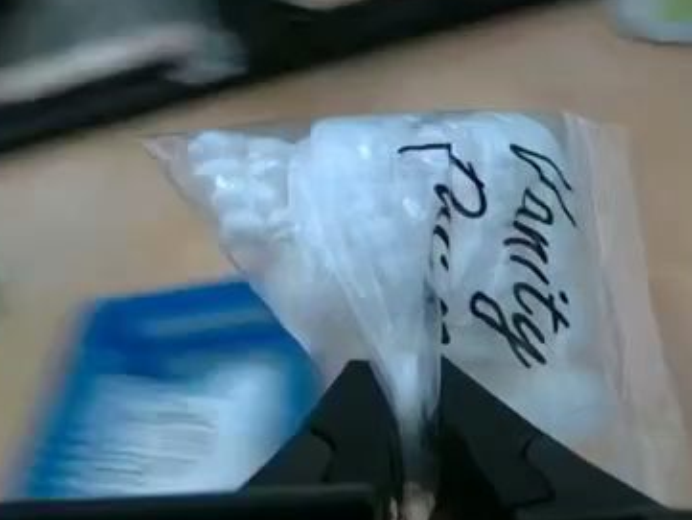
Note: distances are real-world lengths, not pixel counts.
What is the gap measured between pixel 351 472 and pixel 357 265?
0.04 m

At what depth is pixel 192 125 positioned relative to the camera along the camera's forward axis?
1.631ft

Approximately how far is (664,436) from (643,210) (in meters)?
0.13

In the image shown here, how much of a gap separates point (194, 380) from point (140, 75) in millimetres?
362

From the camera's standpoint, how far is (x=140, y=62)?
0.57m

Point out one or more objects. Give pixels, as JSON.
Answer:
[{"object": "clear-and-white sachet", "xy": [495, 279]}]

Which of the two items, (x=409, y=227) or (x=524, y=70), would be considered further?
(x=524, y=70)

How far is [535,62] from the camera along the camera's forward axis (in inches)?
16.92

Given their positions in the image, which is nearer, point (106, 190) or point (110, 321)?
point (110, 321)

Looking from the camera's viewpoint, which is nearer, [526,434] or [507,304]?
[526,434]

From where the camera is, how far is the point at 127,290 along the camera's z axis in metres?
0.38

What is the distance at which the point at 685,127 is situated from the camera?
348mm

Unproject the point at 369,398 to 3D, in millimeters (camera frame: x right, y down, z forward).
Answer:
(3, 19, 85)

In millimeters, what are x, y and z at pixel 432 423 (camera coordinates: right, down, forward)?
(12, 23, 87)

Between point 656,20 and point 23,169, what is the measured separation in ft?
1.63

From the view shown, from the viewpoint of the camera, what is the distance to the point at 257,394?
266mm

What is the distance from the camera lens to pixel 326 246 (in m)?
0.10

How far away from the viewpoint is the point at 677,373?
253 millimetres
